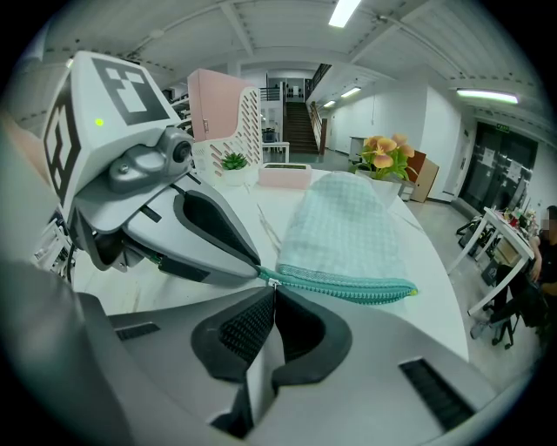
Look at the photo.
Q: Pixel (290, 131) is less than 200 cm from camera, true?
A: No
Q: Compare the teal zipper at (346, 289) with the small silver slider at (271, 283): which one is closer to the camera? Answer in a sentence.
A: The teal zipper is nearer.
Q: camera to pixel (251, 304) longer than camera to pixel (283, 197)?
A: No
Q: Now find how far the teal zipper at (346, 289) is from the small silver slider at (271, 283). Tell me briefly.
A: Approximately 6 cm.
